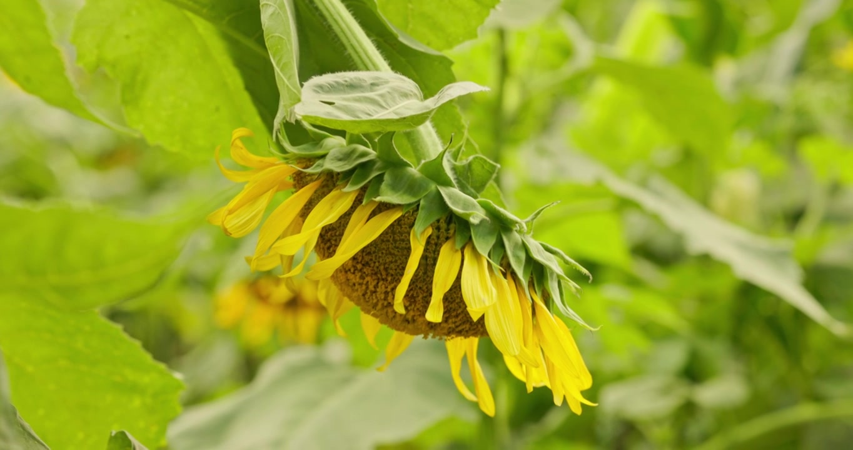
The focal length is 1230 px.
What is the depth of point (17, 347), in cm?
60.7
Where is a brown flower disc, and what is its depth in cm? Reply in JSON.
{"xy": [389, 271], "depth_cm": 56.6}
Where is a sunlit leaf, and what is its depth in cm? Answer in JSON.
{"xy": [371, 100], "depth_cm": 51.1}
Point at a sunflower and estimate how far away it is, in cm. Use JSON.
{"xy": [410, 255], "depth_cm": 55.1}
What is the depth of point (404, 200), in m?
0.545
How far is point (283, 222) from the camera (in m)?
0.568
